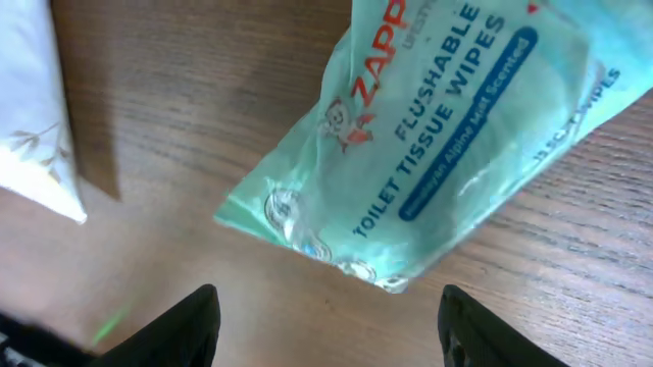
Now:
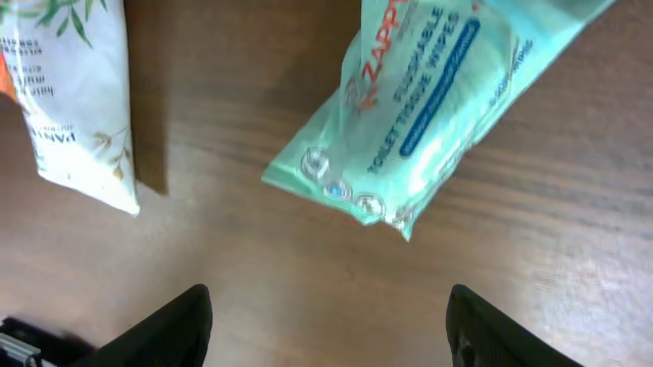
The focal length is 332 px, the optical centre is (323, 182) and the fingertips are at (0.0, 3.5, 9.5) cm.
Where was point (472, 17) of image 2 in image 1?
[527, 25]
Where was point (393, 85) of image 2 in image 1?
[396, 113]
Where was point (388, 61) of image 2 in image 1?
[390, 77]
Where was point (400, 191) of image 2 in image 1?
[396, 260]
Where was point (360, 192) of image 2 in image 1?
[342, 257]
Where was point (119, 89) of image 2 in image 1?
[46, 78]
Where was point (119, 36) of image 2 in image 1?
[37, 8]
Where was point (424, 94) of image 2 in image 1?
[442, 133]
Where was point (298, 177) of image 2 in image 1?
[261, 222]
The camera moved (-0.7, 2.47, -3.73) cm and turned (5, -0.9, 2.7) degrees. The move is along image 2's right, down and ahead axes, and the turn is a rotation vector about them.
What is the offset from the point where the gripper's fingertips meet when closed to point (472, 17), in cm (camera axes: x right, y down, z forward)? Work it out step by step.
In image 1: (527, 25)
Lens distortion: small
Corrected for the turn = (527, 25) rotated by (-5, 0.9, -2.7) degrees = (520, 49)
Shift in x = 520 - 472 = 48 px
Pixels from centre = 520 - 323 = 197 px
Depth = (focal length * move right - pixels from centre * move ahead) / shift = (332 * (-0.7) - 197 * (-3.73)) / 48 = (-232.4 - (-734.81)) / 48 = 502.41 / 48 = 10.5 cm
Right of the camera = (x - centre x) * depth / focal length = (472 - 323) * 10.5 / 332 = 4.7 cm
Down from the camera = (y - centre y) * depth / focal length = (17 - 182) * 10.5 / 332 = -5.2 cm
From the fingertips = (right, down, depth) - fingertips = (4.7, -5.2, 10.5) - (0.0, 3.5, 9.5) = (4.7, -8.7, 1.0) cm
Would the fingertips close on that exact spot? no
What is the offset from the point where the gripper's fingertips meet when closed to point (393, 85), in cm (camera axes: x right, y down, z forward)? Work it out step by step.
In image 1: (396, 113)
Lens distortion: small
Corrected for the turn = (396, 113) rotated by (-5, 0.9, -2.7) degrees = (398, 139)
Shift in y = 139 - 85 = 54 px
Pixels from centre = 139 - 182 = -43 px
Depth = (focal length * move down - pixels from centre * move ahead) / shift = (332 * 2.47 - (-43) * (-3.73)) / 54 = (820.04 - 160.39) / 54 = 659.65 / 54 = 12.2 cm
Right of the camera = (x - centre x) * depth / focal length = (393 - 323) * 12.2 / 332 = 2.6 cm
Down from the camera = (y - centre y) * depth / focal length = (85 - 182) * 12.2 / 332 = -3.6 cm
From the fingertips = (right, down, depth) - fingertips = (2.6, -3.6, 12.2) - (0.0, 3.5, 9.5) = (2.6, -7.1, 2.7) cm
Would the fingertips close on that exact spot? no
